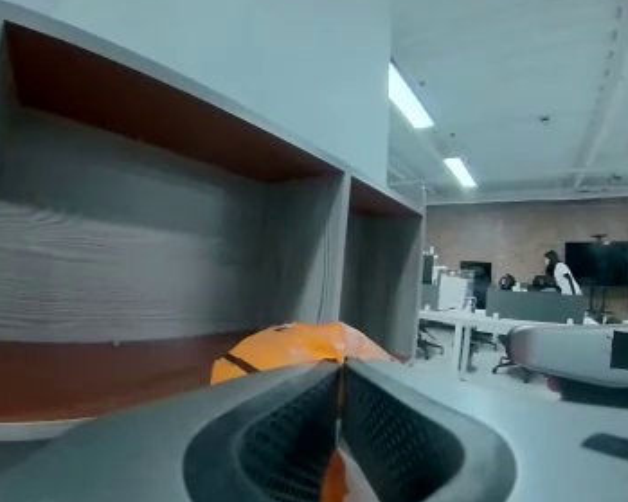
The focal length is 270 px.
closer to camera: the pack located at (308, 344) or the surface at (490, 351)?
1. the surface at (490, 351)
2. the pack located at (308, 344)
2. the pack located at (308, 344)
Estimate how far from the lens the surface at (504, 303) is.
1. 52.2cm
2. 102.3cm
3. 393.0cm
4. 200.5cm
4. 200.5cm
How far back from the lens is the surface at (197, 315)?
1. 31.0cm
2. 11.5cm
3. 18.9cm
1. 31.0cm
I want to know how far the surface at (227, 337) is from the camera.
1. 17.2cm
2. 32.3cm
2. 32.3cm
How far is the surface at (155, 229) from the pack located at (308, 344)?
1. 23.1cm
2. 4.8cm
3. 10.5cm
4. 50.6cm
1. 23.1cm
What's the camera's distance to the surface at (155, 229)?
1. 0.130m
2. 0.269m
2. 0.269m
